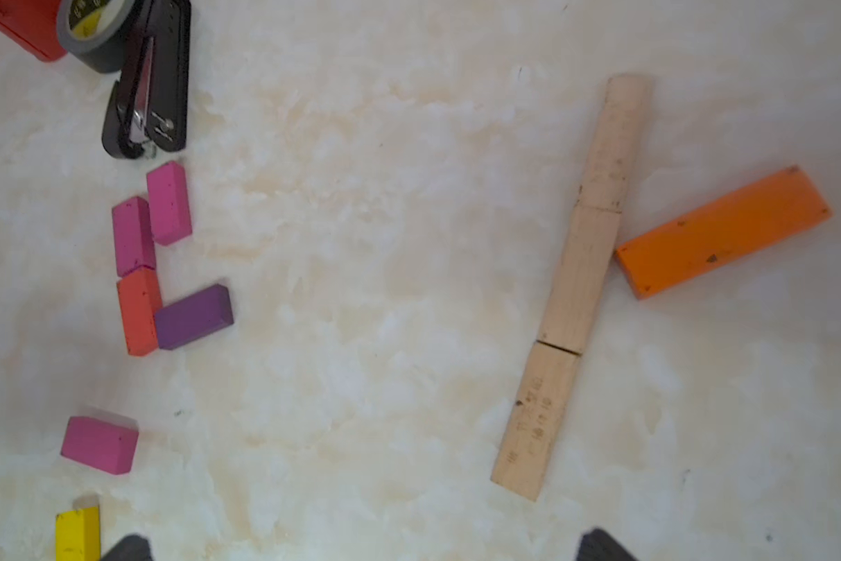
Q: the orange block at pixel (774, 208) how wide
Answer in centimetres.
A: about 3.0cm
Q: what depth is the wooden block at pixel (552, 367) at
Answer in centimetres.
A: about 25.2cm
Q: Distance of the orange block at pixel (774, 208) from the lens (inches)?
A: about 9.1in
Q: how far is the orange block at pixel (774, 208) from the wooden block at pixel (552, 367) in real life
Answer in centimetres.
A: about 12.9cm
